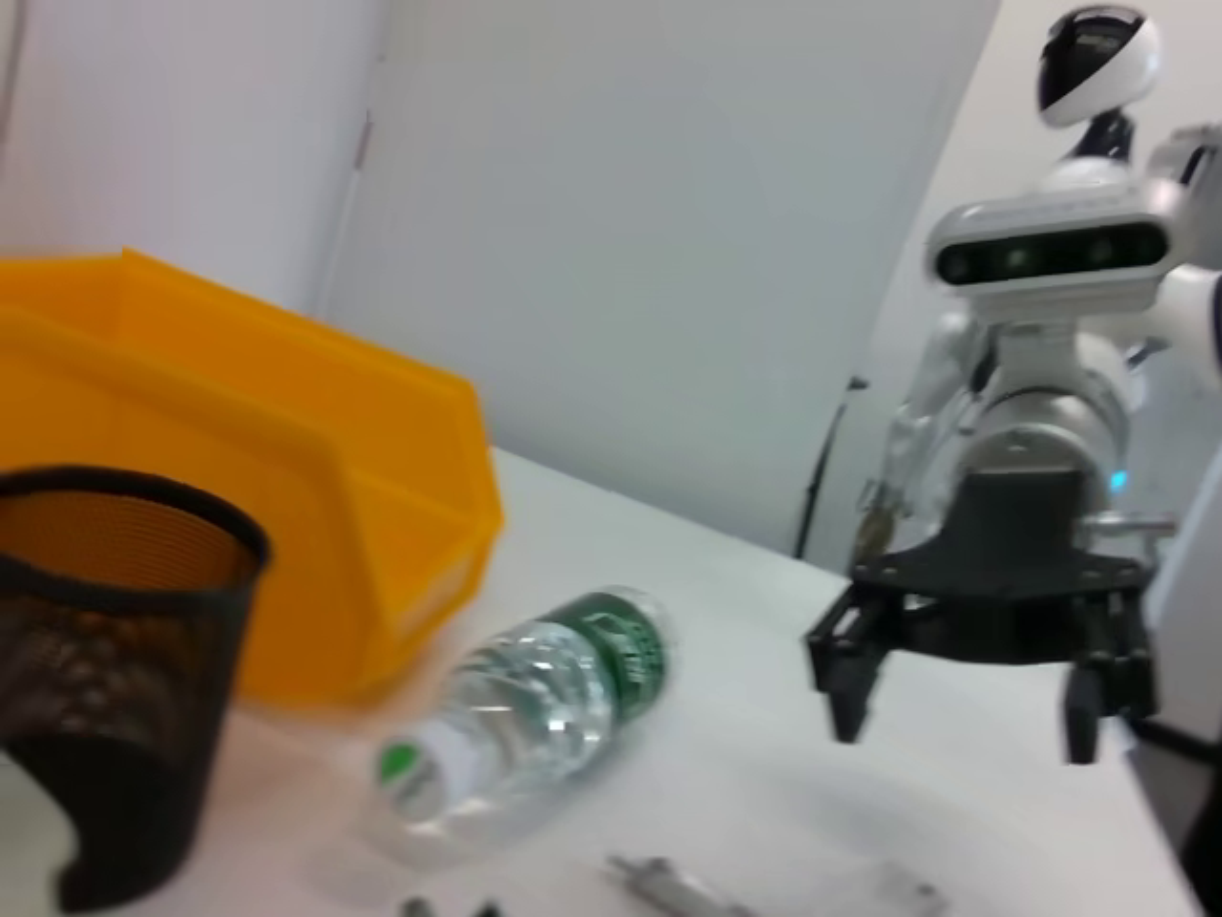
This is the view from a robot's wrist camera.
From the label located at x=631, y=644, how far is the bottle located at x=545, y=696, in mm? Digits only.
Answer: 60
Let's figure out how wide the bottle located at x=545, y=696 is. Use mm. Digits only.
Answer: 58
